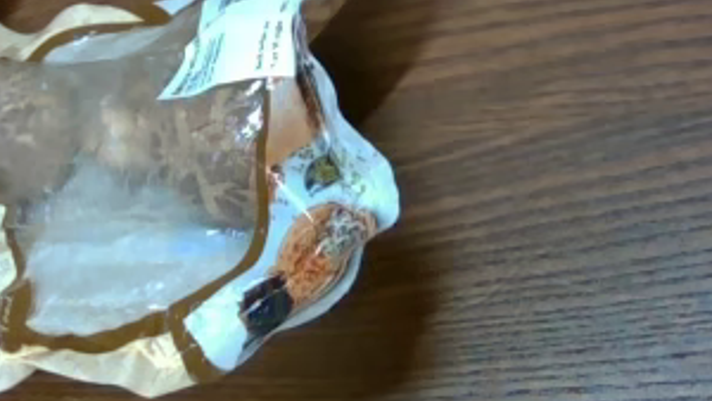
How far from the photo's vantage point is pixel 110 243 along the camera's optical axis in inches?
8.12

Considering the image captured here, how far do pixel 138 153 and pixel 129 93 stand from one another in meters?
0.020

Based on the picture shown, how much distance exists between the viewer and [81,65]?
238 mm

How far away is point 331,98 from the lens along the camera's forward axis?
0.602 ft

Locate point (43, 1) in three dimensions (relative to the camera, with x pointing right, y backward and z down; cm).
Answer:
(-13.1, -31.2, -8.4)

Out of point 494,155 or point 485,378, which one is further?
point 494,155

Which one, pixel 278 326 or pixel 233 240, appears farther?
pixel 233 240

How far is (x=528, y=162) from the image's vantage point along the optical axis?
19.8cm

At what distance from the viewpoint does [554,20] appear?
214 millimetres

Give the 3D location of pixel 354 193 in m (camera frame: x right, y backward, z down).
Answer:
(-0.001, -0.172, -0.002)

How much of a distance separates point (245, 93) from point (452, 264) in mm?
66

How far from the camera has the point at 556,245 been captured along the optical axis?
18.6cm

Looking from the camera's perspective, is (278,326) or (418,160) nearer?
(278,326)

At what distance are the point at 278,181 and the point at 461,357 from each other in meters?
0.059

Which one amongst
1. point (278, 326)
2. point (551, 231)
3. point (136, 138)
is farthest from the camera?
point (136, 138)

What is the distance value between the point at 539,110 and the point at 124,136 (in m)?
0.113

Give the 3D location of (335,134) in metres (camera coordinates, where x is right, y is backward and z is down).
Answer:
(-0.005, -0.178, -0.015)

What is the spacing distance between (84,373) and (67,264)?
0.035 m

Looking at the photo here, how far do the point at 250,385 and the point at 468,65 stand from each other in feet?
0.347

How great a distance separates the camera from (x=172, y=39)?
22.2 cm

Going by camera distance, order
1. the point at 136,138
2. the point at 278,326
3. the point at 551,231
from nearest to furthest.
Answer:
the point at 278,326, the point at 551,231, the point at 136,138

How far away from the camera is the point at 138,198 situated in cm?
20.7

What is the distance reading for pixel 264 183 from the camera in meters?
0.181
